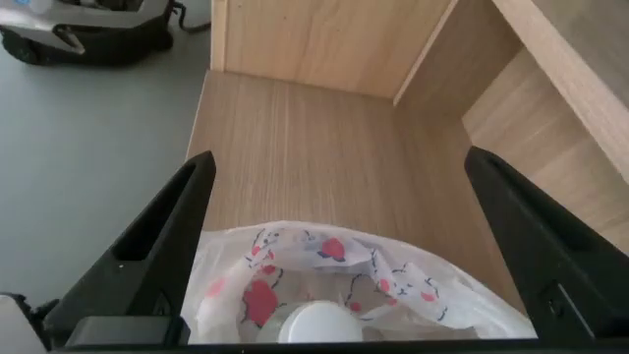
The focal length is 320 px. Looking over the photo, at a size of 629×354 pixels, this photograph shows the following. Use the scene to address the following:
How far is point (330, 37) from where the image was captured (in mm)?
455

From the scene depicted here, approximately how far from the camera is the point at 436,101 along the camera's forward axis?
0.52m

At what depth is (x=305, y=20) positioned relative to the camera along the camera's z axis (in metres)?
0.44

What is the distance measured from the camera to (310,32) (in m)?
0.45

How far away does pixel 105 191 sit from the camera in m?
0.93

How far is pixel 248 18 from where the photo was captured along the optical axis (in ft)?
1.42

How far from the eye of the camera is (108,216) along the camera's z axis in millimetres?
896

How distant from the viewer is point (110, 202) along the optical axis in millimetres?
919
